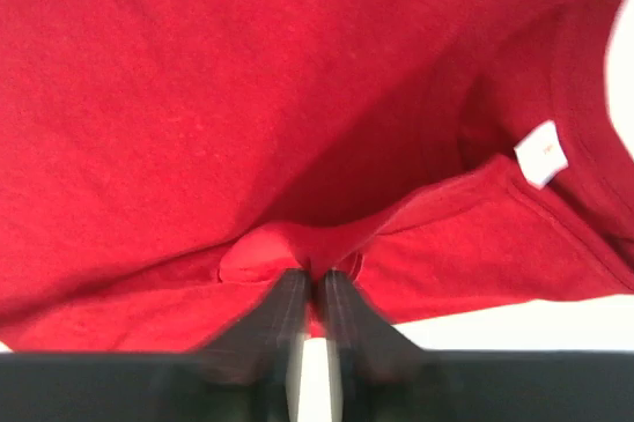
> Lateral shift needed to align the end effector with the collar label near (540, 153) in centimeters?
Right: 12.3 cm
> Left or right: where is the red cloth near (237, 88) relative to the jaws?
Left
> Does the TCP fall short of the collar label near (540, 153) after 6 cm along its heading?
Yep
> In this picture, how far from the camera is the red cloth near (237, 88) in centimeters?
26.8 cm
